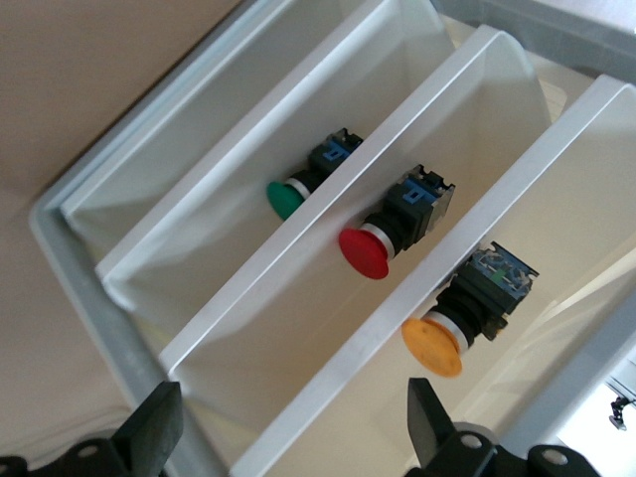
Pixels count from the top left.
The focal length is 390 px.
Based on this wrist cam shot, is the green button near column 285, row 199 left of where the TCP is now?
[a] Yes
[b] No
a
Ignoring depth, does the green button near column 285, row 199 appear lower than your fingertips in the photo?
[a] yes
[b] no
b
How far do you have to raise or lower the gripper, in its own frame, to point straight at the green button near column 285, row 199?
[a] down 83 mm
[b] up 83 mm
b
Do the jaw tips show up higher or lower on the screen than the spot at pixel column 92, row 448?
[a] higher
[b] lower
a
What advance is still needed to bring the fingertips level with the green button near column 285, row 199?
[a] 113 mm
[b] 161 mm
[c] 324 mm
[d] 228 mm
a
